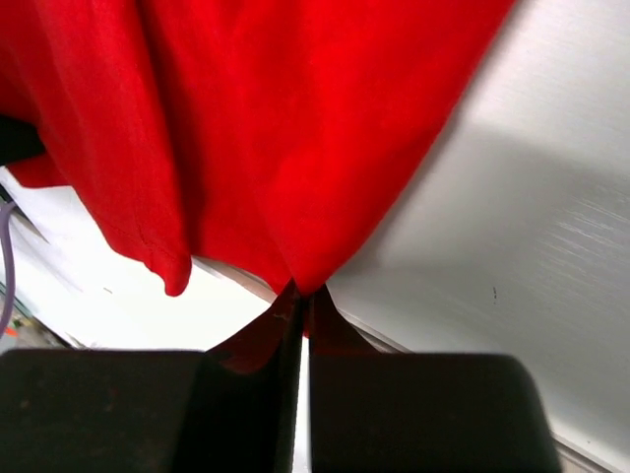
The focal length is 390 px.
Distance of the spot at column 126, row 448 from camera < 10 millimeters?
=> No.
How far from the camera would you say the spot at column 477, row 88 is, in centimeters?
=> Around 7.4 centimeters.
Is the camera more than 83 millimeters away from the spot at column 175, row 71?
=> Yes.
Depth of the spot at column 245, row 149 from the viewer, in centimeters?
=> Around 10.8 centimeters.
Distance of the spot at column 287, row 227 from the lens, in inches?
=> Around 4.5 inches.
